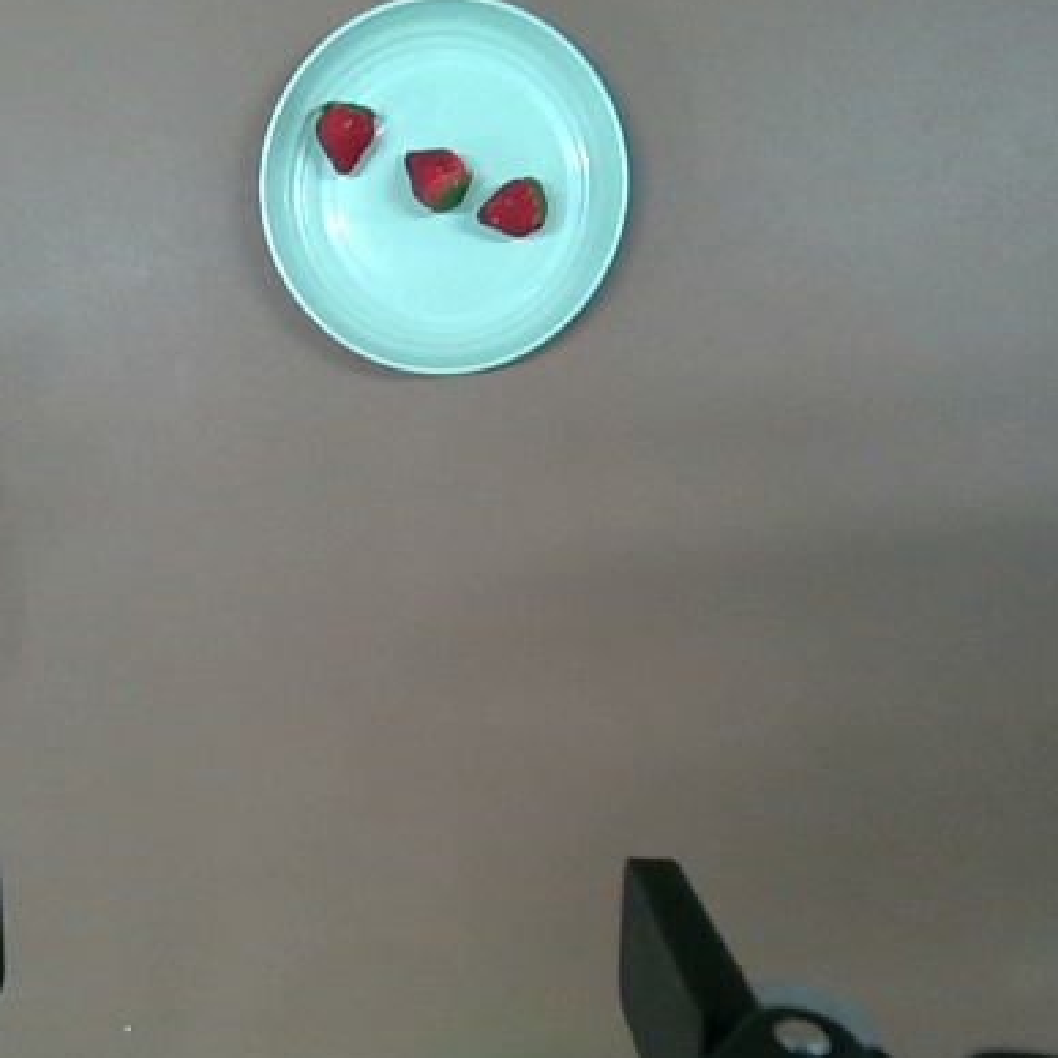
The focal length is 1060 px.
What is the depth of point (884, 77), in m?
0.57
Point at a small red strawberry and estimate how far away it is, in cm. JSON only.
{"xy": [344, 124], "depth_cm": 55.7}
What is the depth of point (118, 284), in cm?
60.7
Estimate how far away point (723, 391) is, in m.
0.61
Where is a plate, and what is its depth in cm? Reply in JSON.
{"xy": [421, 290], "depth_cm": 59.7}
